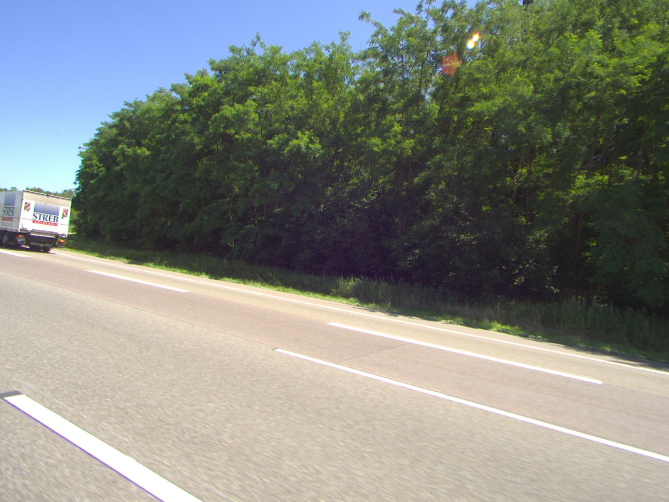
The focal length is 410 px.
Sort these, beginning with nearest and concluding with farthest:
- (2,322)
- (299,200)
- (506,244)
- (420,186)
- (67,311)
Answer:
(2,322) < (67,311) < (506,244) < (299,200) < (420,186)

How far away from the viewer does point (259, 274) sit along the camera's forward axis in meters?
23.8

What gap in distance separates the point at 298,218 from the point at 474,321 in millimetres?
15060

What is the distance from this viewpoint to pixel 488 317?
16942mm

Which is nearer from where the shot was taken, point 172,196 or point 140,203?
point 172,196

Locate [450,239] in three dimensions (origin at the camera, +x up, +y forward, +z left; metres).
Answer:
(0.55, 21.62, -6.04)

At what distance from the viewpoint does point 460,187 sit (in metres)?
19.3

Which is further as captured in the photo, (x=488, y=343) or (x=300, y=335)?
(x=488, y=343)

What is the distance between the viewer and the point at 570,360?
10160 millimetres

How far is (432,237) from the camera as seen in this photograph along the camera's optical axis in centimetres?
2043

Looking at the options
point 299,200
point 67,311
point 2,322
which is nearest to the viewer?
point 2,322

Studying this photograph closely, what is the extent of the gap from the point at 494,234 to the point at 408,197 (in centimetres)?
834

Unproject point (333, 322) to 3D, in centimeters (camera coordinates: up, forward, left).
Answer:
(-190, 1135, 2)

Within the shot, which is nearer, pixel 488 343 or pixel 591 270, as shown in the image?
pixel 488 343

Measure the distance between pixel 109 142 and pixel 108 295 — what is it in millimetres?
37572

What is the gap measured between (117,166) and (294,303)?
114ft

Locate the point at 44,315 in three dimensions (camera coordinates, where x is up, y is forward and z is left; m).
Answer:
(-1.10, 7.22, 5.12)

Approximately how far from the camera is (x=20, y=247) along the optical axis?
82.0 feet

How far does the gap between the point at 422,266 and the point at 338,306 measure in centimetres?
663

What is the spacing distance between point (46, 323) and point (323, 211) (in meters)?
20.9

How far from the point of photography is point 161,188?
3290 centimetres

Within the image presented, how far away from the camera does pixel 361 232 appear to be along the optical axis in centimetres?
2301

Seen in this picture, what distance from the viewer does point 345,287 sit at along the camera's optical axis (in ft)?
67.3
